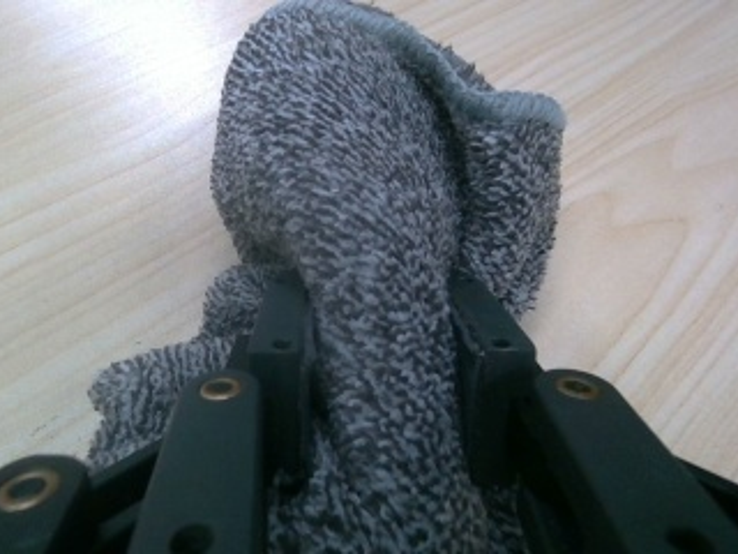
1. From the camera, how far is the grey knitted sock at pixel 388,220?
0.083 metres.
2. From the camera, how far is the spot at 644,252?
0.157 metres.
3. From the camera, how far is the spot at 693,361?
0.140 metres.
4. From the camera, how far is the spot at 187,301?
0.132 metres.
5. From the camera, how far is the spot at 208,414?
0.063 metres.
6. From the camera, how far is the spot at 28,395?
0.114 metres.
